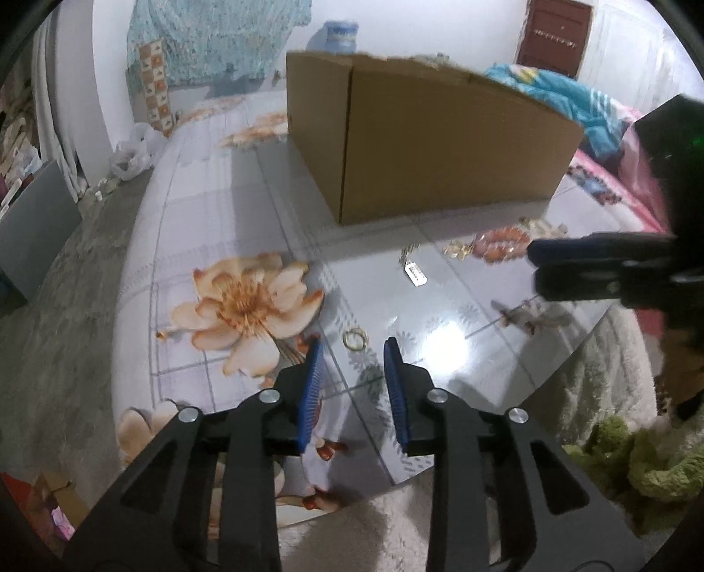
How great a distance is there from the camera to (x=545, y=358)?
0.139m

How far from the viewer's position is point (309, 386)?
0.288 ft

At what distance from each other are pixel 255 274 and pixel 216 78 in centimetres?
204.6

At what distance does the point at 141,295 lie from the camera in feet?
0.451

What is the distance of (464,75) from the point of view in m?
0.314

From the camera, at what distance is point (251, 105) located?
0.420 meters

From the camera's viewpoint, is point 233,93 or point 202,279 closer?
point 202,279

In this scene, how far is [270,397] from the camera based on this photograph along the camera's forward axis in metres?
0.076

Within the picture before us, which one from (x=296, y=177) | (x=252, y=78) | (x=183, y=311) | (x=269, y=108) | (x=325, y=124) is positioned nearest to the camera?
(x=183, y=311)

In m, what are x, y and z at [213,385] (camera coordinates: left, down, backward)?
(0.069, 0.052, -0.112)

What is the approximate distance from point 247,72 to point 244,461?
2182mm

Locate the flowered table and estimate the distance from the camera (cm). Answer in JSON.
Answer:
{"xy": [211, 220], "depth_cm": 18.8}

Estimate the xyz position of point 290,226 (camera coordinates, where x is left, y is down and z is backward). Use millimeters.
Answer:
(47, -39, -192)

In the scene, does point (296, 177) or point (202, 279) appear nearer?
point (202, 279)

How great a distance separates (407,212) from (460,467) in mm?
191

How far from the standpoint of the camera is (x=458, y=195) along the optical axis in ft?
0.703

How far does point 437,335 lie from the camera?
0.147 metres

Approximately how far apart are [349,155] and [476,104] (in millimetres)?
96

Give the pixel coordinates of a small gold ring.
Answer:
(356, 339)
